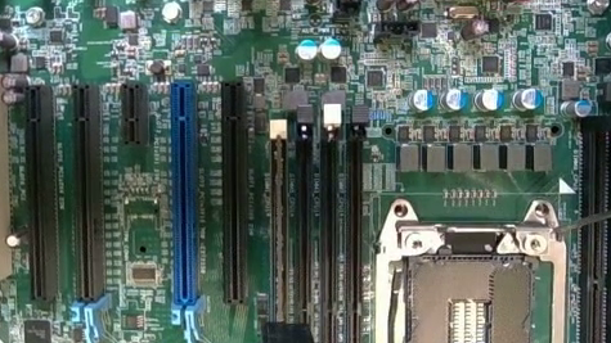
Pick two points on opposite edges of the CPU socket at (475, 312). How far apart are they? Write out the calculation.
Actual span ≈ 7.7 cm
Endpoints: (376, 310), (565, 314)
Span in the image = √((565 - 376)² + (314 - 310)²) = 189 px
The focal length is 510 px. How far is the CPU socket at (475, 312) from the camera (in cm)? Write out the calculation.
Depth = focal length × actual span / span in the image = 510 × 7.7 / 189 = 20.8 cm
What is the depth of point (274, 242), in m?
0.210
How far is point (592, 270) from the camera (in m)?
0.200
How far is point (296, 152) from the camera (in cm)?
20.6
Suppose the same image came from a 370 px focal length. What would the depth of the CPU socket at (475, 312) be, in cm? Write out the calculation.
Depth = focal length × actual span / span in the image = 370 × 7.7 / 189 = 15.1 cm
